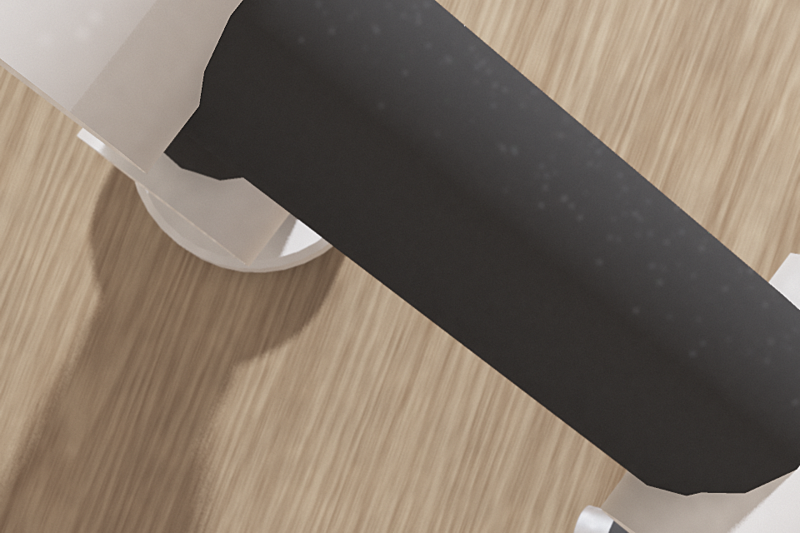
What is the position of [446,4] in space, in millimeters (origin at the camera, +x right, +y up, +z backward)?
(24, 134, -1035)

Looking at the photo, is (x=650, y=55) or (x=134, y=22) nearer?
(x=134, y=22)

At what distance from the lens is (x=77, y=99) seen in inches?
19.45

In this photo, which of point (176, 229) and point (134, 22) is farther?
point (176, 229)

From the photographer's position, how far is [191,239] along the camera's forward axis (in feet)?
3.252

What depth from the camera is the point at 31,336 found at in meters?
1.023

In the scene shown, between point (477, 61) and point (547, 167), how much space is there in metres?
0.035

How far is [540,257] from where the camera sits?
55.6cm

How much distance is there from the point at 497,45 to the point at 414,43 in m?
0.501

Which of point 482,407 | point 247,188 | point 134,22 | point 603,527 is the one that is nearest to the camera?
point 134,22

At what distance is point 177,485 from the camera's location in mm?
1018

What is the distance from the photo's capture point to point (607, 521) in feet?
3.148

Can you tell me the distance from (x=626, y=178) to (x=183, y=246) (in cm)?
45.2

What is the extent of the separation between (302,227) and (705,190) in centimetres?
20.7

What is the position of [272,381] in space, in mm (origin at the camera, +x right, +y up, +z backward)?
(-64, -58, -1021)

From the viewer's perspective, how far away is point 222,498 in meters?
1.017

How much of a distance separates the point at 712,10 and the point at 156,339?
1.075 ft

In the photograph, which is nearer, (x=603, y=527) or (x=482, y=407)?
(x=603, y=527)

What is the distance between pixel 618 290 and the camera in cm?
56.6

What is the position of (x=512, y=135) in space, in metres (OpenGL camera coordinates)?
(0.030, 0.036, -0.550)

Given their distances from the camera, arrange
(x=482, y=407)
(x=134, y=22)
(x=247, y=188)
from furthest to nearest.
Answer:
(x=482, y=407)
(x=247, y=188)
(x=134, y=22)

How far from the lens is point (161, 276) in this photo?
1025mm
